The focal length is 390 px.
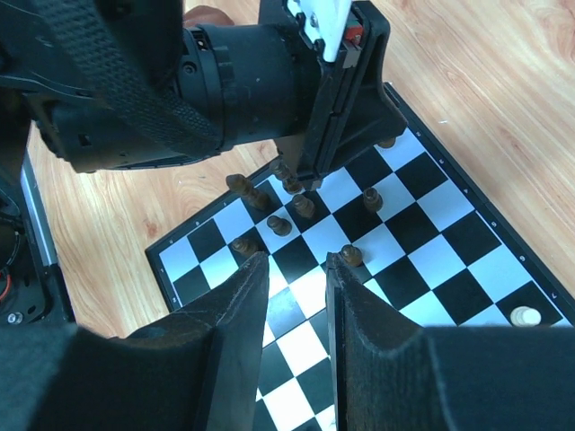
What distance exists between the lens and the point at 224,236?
0.358 meters

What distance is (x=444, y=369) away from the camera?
3.1 centimetres

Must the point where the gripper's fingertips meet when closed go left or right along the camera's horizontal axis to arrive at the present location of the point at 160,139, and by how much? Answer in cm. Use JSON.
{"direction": "left", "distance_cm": 5.3}

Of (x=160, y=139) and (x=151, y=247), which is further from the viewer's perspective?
(x=151, y=247)

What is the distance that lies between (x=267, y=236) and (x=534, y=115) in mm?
250

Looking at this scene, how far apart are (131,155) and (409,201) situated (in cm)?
21.7

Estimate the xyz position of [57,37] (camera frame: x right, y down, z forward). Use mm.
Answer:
(-60, -47, 104)

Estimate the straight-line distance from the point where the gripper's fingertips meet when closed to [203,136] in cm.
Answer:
6.9

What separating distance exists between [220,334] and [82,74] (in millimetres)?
92

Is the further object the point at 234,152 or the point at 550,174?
the point at 234,152

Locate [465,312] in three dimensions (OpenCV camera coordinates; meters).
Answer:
(0.131, 0.071, 0.275)

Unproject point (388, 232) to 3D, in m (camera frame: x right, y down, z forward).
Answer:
(0.082, 0.013, 0.309)

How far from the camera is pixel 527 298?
10.36 inches

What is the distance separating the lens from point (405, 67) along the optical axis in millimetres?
360

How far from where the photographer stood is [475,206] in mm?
292

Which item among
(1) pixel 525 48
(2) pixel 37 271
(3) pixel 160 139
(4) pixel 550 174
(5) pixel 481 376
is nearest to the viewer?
(5) pixel 481 376

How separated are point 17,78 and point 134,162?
5.8cm

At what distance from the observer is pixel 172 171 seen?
16.49 inches

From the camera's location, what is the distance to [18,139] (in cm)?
16.3

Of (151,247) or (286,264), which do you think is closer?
(286,264)

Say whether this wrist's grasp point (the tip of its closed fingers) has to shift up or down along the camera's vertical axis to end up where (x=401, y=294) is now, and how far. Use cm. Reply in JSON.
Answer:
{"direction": "down", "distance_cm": 4.2}

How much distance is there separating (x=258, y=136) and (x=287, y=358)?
0.193 meters

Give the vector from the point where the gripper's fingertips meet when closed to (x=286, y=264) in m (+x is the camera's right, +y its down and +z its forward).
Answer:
(-0.004, 0.023, 0.181)

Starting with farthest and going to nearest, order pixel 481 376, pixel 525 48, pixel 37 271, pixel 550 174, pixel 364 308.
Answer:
1. pixel 37 271
2. pixel 525 48
3. pixel 550 174
4. pixel 364 308
5. pixel 481 376

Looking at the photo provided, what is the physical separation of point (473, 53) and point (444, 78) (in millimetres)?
35

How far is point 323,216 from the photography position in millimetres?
331

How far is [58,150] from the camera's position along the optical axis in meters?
0.167
